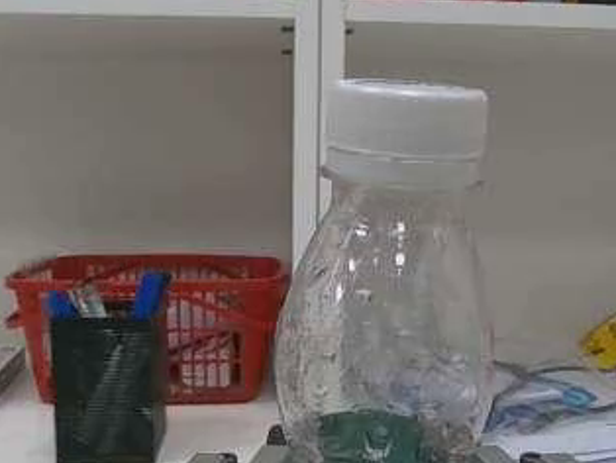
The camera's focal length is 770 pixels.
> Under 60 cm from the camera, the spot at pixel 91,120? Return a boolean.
false
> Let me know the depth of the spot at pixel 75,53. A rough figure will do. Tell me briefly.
The spot at pixel 75,53 sits about 76 cm away.
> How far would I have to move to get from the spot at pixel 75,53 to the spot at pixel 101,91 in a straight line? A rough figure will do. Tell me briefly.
4 cm or so.
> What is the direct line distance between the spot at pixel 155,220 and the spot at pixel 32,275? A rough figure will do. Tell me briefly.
It's about 14 cm.
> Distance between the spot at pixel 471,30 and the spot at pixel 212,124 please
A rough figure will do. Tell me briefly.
roughly 30 cm
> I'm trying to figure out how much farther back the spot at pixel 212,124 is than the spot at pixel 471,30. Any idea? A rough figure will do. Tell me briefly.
By about 20 cm.
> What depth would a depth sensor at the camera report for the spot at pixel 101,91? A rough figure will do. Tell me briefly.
78 cm.
